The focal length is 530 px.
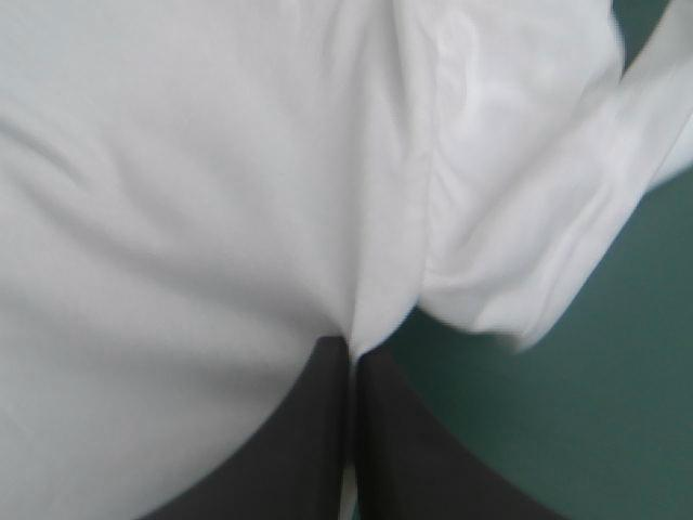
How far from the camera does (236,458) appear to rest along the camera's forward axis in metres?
0.07

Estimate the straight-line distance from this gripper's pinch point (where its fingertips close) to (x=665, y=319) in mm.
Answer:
176

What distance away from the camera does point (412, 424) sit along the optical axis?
0.273 feet

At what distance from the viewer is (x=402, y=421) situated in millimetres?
84

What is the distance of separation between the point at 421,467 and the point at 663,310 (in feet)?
0.68

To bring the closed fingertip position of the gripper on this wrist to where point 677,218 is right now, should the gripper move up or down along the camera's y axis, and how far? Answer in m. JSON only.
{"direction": "up", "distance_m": 0.039}

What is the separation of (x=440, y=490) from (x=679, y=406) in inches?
8.33

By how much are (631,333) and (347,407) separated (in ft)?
0.59

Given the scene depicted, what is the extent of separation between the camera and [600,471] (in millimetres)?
227

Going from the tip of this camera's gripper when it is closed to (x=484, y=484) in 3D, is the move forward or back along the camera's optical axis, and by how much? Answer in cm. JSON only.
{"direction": "back", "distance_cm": 5.5}

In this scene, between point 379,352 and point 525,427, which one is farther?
point 525,427

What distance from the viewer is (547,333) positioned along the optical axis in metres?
0.24

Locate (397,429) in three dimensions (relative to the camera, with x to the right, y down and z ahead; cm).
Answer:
(0.8, 2.9, 8.1)

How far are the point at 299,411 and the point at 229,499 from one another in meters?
0.03

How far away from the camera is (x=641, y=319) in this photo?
23.4 cm

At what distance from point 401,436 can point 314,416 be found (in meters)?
0.01

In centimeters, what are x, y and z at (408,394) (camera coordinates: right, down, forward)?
(1.1, 2.8, 9.3)

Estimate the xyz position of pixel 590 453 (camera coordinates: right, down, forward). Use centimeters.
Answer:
(10.4, 9.2, 22.9)

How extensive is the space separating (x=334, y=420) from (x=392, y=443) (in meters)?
0.01

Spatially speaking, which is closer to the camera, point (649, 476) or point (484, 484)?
point (484, 484)

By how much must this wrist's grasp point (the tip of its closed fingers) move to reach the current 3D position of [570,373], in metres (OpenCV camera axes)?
(0.096, 0.028, 0.112)

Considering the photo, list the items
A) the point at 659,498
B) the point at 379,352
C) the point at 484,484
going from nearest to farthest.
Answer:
1. the point at 484,484
2. the point at 379,352
3. the point at 659,498

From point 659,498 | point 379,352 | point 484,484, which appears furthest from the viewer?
point 659,498

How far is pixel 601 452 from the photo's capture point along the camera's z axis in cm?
22.8

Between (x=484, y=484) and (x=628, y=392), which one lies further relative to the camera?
(x=628, y=392)

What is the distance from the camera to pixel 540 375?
0.771 ft

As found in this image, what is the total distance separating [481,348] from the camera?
9.40 inches
